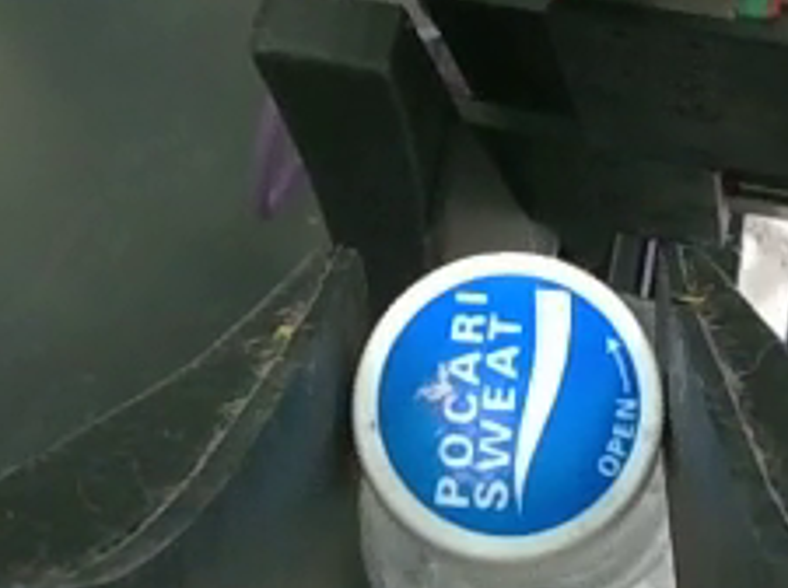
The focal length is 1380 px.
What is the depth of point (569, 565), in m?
0.12
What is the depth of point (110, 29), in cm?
72.3
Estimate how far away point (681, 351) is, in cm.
11.4
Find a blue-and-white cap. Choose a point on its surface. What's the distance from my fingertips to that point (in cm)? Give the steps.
Where the fingertips would meet: at (509, 277), depth: about 14.9 cm
Blue-and-white cap: at (506, 383), depth: about 12.4 cm
Forward = object depth - fingertip depth = 12.4 - 14.9 = -2.5 cm
Right of the fingertips: about 0.1 cm
Down from the fingertips: about 0.6 cm
Straight-line distance = sqrt(forward^2 + right^2 + down^2) = sqrt((-2.5)^2 + 0.1^2 + 0.6^2) = 2.6 cm
